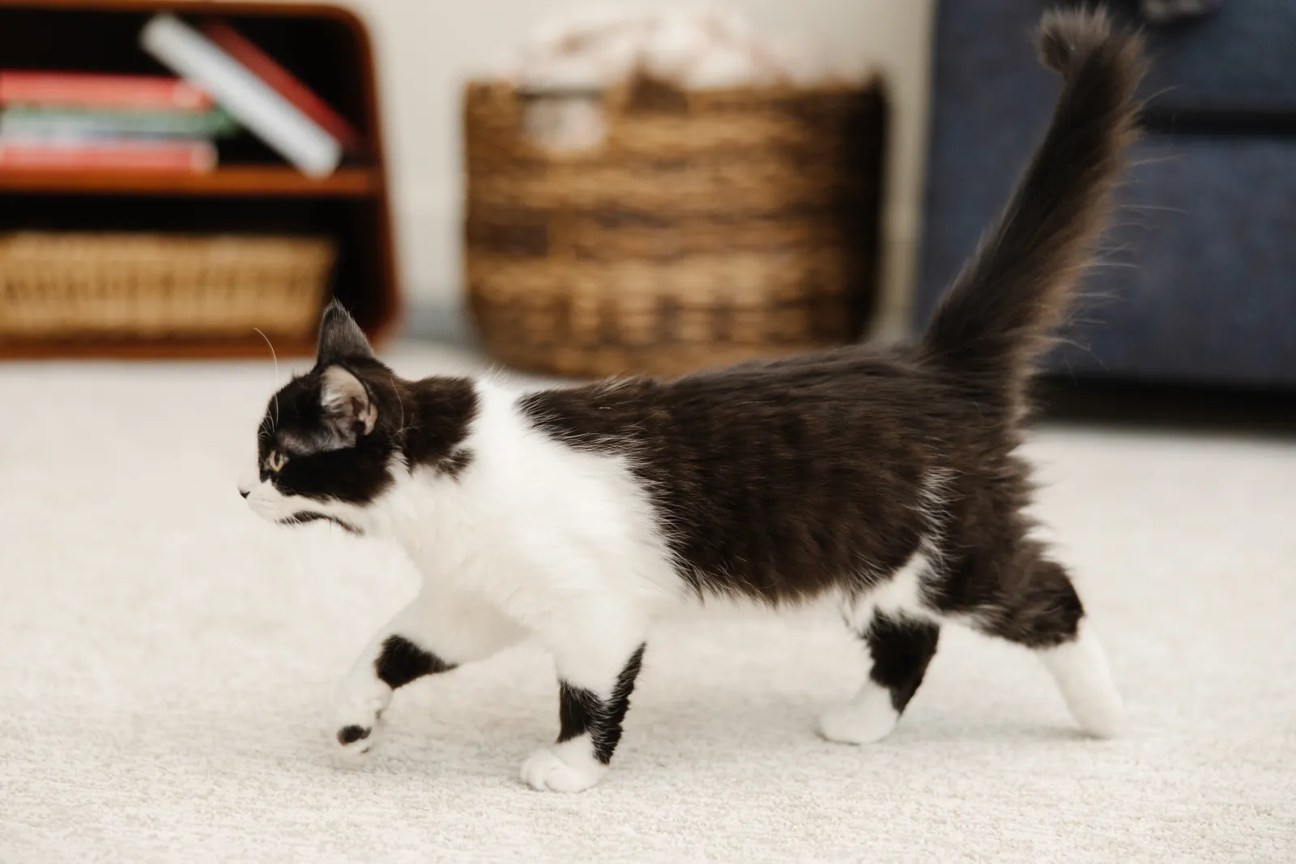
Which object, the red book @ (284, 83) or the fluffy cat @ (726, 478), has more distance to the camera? The red book.
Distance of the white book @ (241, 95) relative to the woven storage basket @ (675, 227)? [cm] 43.1 cm.
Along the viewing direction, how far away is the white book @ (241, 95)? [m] 1.903 m.
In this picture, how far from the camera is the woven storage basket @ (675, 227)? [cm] 182.3 cm.
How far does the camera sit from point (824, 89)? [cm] 182.2 cm.
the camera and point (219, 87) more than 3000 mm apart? No.
